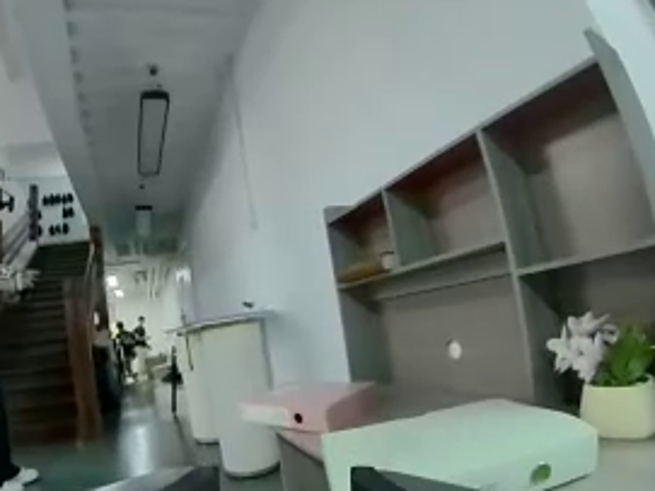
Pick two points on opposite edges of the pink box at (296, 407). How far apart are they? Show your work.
Physical size ≈ 32.0 cm
Edge pixels: (240, 407), (368, 407)
Size in the image = 368 - 240 = 128 px
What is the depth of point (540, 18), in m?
0.538
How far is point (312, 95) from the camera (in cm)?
140.4
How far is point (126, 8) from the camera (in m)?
1.711
